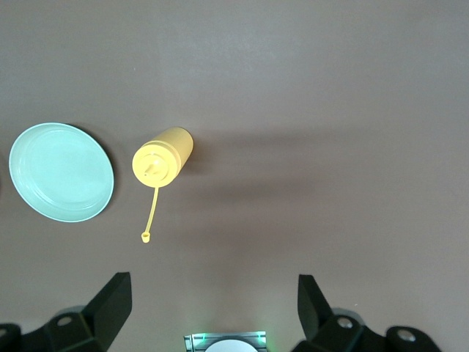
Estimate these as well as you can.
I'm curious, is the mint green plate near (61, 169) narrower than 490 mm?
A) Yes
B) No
A

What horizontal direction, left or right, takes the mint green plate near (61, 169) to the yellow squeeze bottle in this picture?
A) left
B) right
B

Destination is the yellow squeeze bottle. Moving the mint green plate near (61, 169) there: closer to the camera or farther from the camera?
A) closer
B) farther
A

